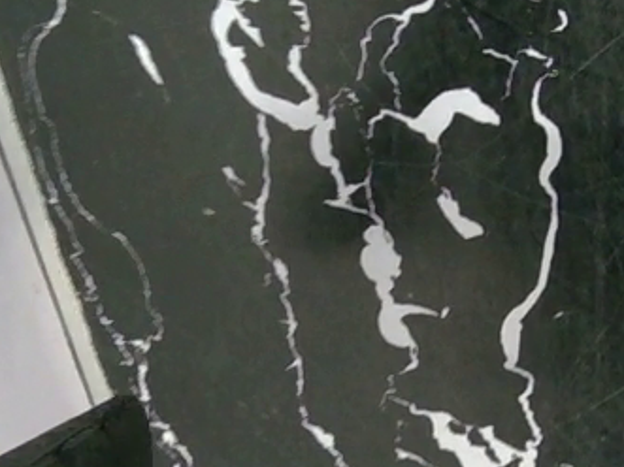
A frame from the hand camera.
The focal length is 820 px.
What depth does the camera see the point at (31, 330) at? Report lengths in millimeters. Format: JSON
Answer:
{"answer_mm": 216}
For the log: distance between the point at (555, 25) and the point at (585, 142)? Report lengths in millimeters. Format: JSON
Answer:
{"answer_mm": 21}
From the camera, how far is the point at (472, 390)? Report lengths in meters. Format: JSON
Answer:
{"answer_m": 0.174}
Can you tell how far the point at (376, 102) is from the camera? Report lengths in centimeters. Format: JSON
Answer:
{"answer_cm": 15.6}
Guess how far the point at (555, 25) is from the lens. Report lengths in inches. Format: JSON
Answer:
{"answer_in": 5.5}
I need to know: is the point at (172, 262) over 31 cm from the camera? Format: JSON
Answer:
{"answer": false}
